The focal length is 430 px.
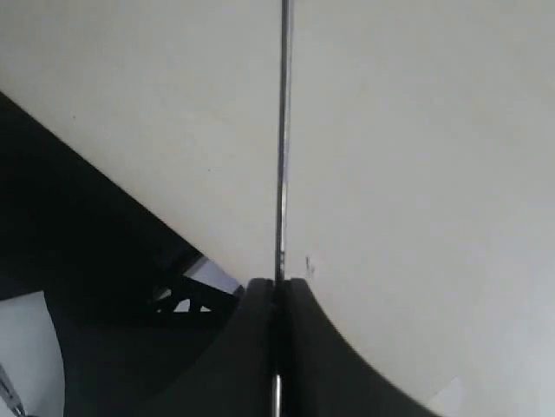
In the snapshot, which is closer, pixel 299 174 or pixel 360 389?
pixel 360 389

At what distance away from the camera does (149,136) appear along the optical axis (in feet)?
0.860

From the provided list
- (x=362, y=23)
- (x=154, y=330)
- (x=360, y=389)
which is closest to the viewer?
(x=360, y=389)

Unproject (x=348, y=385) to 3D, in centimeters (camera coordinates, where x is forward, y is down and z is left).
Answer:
(7.0, 3.1, -1.2)

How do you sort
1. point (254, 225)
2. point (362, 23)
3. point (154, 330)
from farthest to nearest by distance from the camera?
point (154, 330) > point (254, 225) > point (362, 23)

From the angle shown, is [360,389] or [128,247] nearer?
[360,389]

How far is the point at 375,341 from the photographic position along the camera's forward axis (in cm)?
27.2

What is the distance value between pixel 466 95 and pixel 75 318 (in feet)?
1.080

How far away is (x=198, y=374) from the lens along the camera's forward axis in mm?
72

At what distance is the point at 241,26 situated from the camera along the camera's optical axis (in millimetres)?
246

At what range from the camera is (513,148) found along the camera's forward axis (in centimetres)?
24.4

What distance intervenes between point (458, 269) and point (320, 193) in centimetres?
9.5

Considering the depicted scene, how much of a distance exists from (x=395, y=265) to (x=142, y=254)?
6.29 inches

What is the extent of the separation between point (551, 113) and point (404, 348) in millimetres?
162

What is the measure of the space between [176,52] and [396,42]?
0.126 m

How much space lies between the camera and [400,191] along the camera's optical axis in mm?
254

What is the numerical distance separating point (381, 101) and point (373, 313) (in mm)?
130

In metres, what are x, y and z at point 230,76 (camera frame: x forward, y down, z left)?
(0.252, -0.067, 0.027)

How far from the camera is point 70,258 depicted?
298mm

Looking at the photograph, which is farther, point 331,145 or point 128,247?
point 128,247

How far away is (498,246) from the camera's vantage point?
0.254 meters

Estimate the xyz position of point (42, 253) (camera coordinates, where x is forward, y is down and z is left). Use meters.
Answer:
(0.288, 0.041, 0.156)

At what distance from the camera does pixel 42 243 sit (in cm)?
28.2
